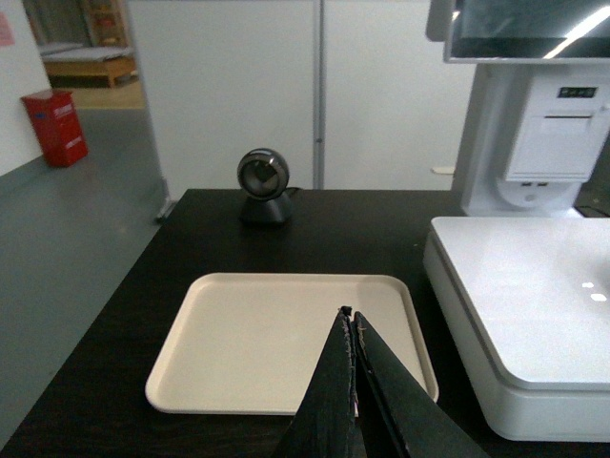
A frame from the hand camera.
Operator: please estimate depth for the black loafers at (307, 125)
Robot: I don't see any black loafers in this image.
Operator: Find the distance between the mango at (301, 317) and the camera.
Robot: I can't see the mango here.
